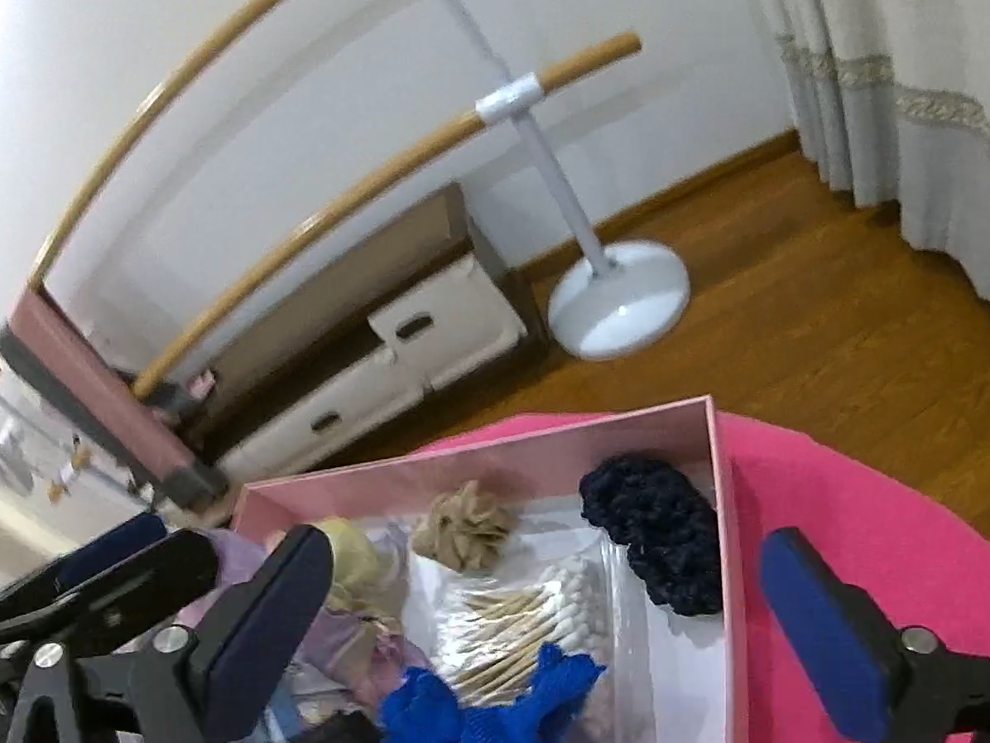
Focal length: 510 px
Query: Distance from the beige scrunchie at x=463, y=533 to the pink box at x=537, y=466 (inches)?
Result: Best guess: 1.9 inches.
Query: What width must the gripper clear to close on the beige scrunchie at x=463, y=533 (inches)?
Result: 1.5 inches or so.
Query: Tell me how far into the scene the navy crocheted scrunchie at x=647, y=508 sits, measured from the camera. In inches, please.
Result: Looks like 7.5 inches.
